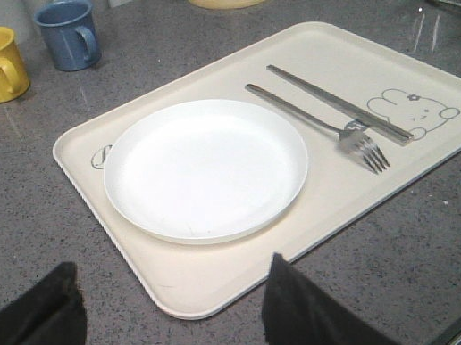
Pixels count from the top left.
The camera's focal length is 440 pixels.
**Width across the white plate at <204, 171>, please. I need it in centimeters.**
18.0 cm.

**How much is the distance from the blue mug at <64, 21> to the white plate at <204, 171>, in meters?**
0.317 m.

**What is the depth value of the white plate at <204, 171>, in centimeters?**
40.8 cm.

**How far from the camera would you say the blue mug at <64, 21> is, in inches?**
22.7 in.

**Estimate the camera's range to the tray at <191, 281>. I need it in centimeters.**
33.1 cm.

